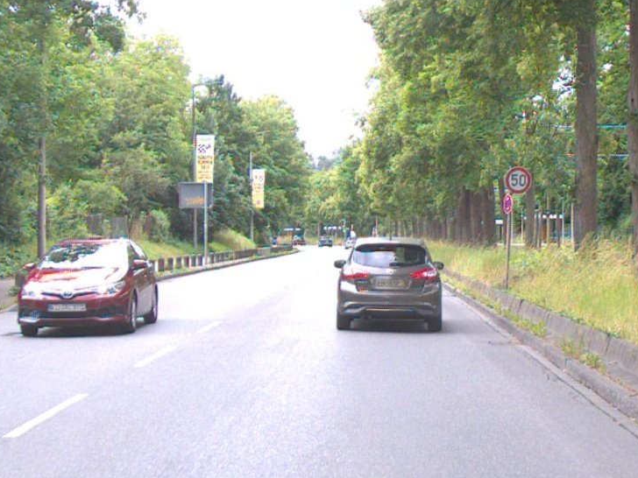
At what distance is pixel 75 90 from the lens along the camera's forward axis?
175 feet

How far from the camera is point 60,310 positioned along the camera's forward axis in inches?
871

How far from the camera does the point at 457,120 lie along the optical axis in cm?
4742

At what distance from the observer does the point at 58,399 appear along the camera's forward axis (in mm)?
13327

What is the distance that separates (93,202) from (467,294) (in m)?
39.6

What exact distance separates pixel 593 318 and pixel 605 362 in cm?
473

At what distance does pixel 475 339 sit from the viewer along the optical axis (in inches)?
859

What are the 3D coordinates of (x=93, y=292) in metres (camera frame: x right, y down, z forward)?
(-3.55, 0.80, 22.62)

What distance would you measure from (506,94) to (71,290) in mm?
27529

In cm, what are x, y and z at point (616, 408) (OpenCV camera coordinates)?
(277, 150, 1301)

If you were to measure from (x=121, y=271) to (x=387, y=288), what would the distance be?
171 inches

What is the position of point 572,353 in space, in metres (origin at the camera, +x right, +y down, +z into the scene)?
(3.14, 1.35, 17.35)

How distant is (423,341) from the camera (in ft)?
69.4

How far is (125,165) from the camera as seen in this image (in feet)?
264

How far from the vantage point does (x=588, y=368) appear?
15590 mm

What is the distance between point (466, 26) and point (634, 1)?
8683 millimetres

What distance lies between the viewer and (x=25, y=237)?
54.1 meters
